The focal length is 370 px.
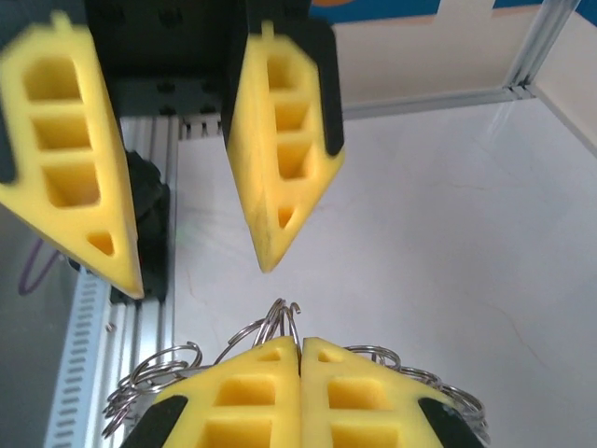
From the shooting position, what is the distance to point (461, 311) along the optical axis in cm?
45.8

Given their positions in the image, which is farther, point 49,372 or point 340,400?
point 49,372

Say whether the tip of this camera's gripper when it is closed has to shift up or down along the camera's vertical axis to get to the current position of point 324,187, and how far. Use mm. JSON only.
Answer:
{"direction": "up", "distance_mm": 44}

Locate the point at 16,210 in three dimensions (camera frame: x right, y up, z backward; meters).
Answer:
(-0.061, 0.003, -0.079)

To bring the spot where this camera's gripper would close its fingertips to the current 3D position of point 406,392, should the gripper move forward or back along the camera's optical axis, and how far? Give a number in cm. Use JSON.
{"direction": "back", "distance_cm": 2.9}

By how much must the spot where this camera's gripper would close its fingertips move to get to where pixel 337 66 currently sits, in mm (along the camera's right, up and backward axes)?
(10, 79, -13)

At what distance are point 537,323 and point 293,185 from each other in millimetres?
477

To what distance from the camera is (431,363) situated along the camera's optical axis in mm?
421

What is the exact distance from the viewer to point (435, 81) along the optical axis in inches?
30.62

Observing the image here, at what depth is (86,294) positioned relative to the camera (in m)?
0.477

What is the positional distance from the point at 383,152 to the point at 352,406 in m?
0.596

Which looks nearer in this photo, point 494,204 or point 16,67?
point 16,67

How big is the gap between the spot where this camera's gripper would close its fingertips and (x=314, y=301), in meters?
0.380

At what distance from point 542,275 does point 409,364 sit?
0.230m

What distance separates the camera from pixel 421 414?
0.059m

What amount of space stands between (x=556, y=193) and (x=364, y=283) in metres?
0.356

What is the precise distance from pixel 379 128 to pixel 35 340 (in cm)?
60.8

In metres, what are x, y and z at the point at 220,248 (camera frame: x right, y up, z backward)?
(-0.107, -0.035, -0.517)

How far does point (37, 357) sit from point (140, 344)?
0.392 feet

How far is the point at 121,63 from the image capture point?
119 mm

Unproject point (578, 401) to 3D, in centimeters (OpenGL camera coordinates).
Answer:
(30.7, -19.3, -39.6)

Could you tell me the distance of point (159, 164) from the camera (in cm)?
61.7

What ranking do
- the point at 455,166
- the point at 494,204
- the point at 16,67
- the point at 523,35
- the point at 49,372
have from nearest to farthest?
the point at 16,67 → the point at 49,372 → the point at 494,204 → the point at 455,166 → the point at 523,35

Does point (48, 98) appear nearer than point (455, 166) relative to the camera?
Yes

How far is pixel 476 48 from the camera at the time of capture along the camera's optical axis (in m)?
0.729

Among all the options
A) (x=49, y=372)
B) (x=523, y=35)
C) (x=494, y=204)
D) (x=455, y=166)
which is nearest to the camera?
(x=49, y=372)

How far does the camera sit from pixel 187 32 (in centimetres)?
11.4
